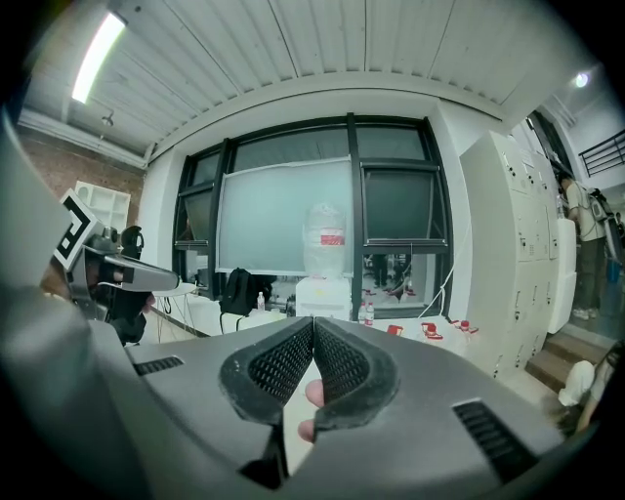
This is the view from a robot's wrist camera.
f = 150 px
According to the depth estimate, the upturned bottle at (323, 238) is 0.8 m from the camera.
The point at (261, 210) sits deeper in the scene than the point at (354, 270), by 0.3 m.
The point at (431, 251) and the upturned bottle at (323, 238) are 1.1 m apart.
